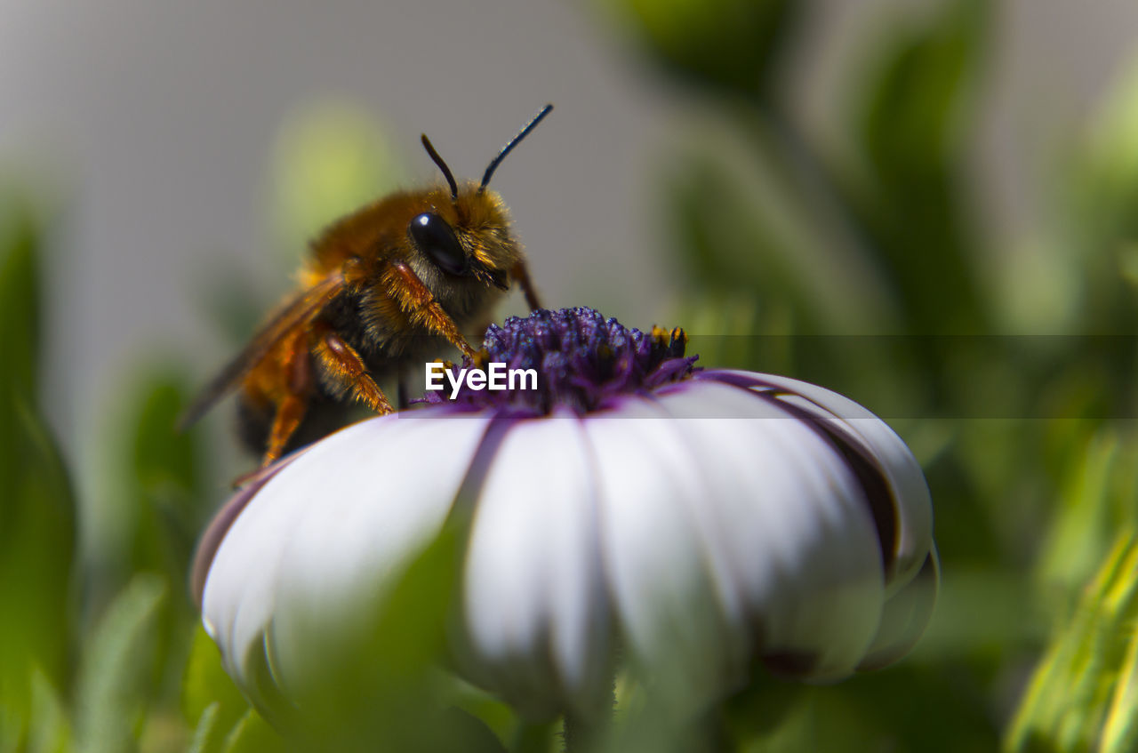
Planning a pinch grasp on the white petal at [539, 572]: how wide is it?
0.5 centimeters.
